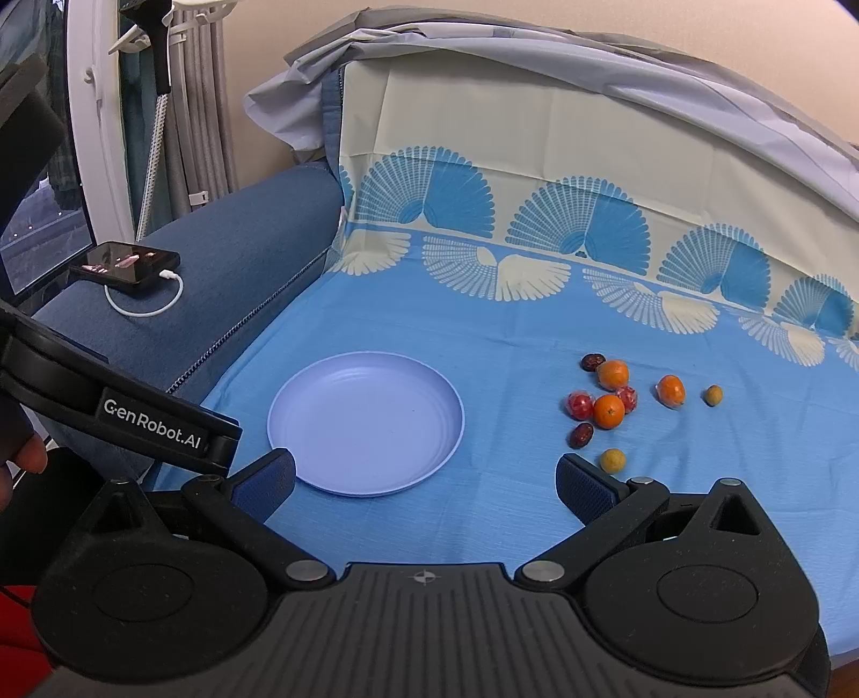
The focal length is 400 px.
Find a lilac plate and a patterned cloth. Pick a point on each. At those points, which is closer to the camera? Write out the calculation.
Lilac plate: pixel (290, 430), depth ≈ 39.2 cm
Patterned cloth: pixel (537, 188), depth ≈ 65.2 cm
Comparison: 39.2 < 65.2
Closer: lilac plate
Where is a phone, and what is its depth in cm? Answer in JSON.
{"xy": [126, 266], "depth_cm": 34.2}
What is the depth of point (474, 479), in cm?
35.9
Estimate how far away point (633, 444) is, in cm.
38.9
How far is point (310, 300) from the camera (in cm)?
59.8
